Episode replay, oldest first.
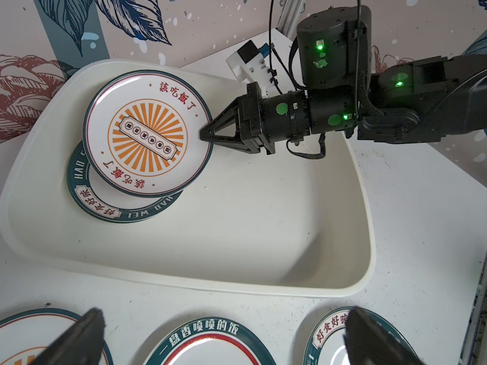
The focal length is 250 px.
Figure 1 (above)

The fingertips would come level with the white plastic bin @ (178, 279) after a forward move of 5.0 inches.
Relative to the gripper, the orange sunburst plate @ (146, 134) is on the left.
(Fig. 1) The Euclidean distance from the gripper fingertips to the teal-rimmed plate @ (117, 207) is 12.2 inches.
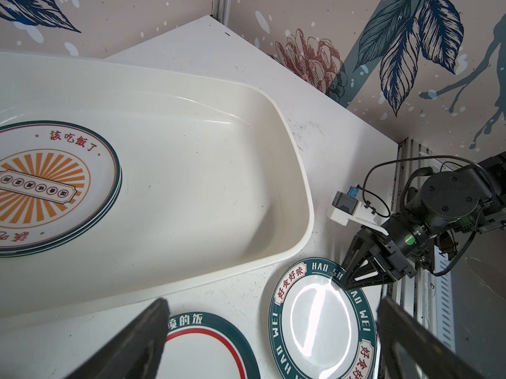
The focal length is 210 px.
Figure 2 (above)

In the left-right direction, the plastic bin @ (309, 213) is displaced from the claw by 2.3 inches to the right.
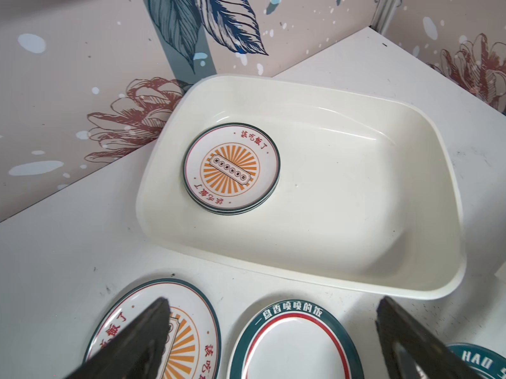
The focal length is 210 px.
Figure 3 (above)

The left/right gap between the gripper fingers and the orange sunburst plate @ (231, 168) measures 2.9 inches to the left.
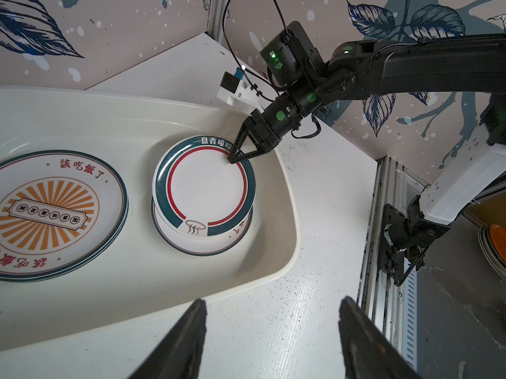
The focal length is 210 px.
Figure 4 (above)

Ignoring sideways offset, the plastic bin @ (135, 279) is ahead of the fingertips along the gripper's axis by 6.8 inches.
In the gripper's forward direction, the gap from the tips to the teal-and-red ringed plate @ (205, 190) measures 12.0 inches.
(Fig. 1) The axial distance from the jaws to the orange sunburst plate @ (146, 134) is 12.1 inches.
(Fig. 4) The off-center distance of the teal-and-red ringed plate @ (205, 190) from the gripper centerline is 4.9 inches to the left.
